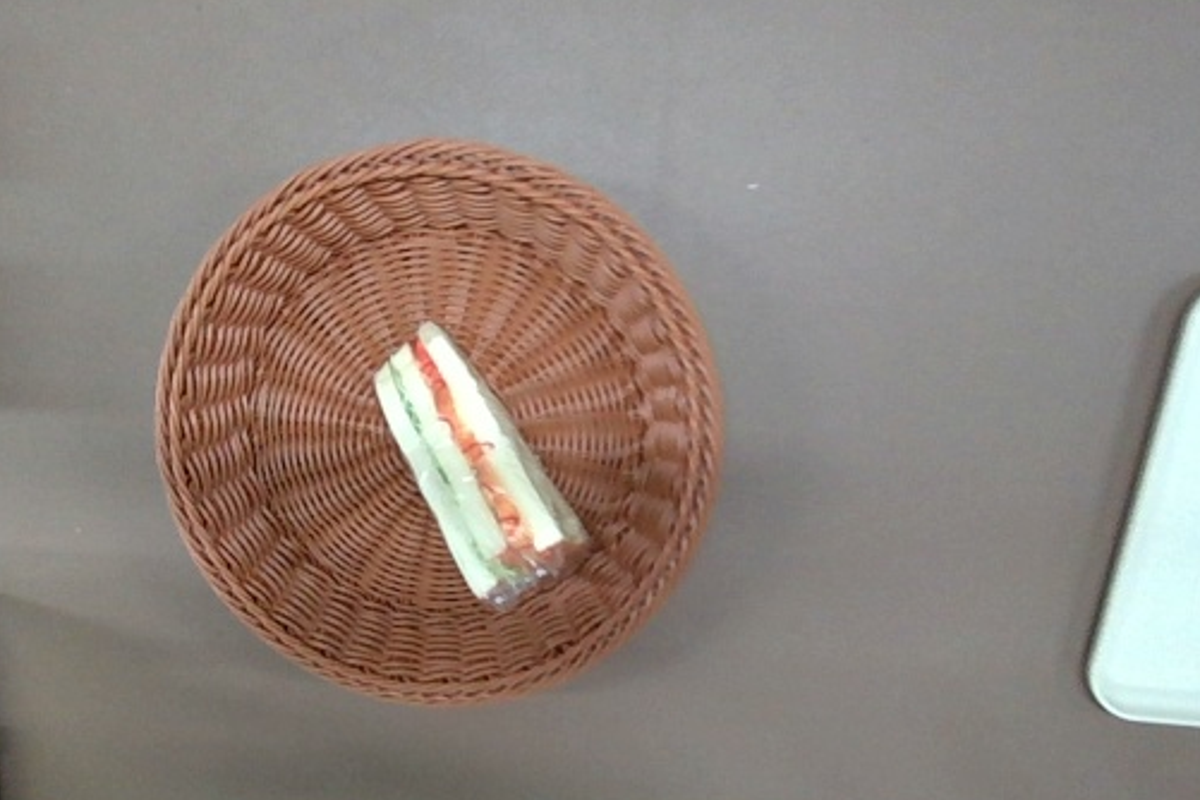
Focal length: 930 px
**Question:** How broad is the basket (inches)? Just the number.
**Answer:** 11.5

**Question:** Of the two, the sandwich and the basket, which one is farther back?
**Answer:** basket

